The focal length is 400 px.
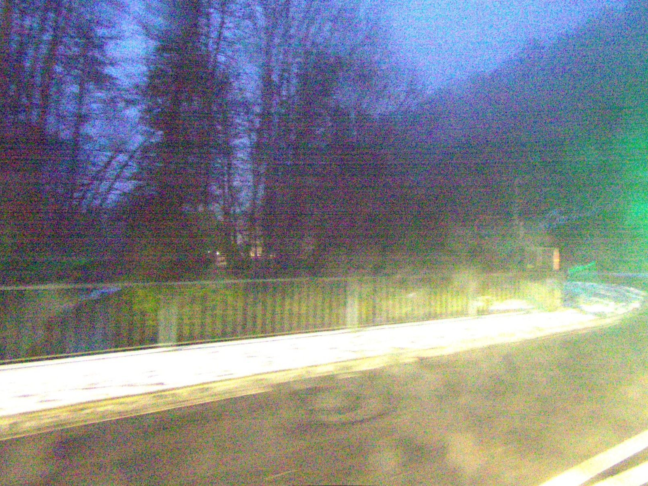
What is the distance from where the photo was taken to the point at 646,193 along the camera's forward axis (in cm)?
4976

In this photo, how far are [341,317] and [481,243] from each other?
30.3 feet

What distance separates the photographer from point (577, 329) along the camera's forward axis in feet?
26.5

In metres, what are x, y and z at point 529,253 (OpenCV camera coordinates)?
(5.67, 0.27, 10.80)

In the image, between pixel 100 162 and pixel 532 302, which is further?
pixel 100 162

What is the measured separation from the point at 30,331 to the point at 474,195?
1146 inches

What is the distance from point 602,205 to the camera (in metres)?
52.4

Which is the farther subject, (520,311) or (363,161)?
(363,161)

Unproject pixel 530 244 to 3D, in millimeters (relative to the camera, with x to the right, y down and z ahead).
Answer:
(5665, 50, 10741)

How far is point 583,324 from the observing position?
8.49m

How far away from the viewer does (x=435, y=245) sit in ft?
71.6

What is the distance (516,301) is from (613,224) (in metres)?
50.3

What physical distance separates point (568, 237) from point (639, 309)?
159 ft

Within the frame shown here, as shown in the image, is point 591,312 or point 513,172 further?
point 513,172

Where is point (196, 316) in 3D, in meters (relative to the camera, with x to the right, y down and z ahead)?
(-3.78, 2.11, 12.00)

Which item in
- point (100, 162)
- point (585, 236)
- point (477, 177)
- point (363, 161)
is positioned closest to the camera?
point (363, 161)

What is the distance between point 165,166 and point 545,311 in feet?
47.0

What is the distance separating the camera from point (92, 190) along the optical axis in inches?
1237

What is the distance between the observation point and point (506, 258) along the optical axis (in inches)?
722

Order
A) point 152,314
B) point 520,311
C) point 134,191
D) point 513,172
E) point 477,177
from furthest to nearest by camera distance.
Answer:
1. point 513,172
2. point 477,177
3. point 134,191
4. point 152,314
5. point 520,311

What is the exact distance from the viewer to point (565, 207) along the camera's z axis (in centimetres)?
5409

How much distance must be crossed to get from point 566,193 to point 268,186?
49136mm

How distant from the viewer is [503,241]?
737 inches
